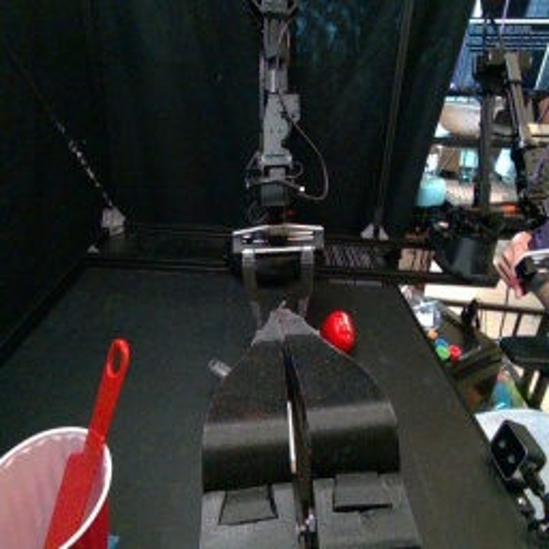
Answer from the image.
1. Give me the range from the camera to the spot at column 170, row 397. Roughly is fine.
About 50 cm.
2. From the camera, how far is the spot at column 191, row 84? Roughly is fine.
Estimated at 89 cm.
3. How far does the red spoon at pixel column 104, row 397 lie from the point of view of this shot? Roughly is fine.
The camera is 26 cm from the red spoon at pixel column 104, row 397.
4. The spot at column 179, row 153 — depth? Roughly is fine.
That's 95 cm.
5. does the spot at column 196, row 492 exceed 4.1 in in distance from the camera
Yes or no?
no
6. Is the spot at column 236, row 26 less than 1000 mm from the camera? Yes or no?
yes
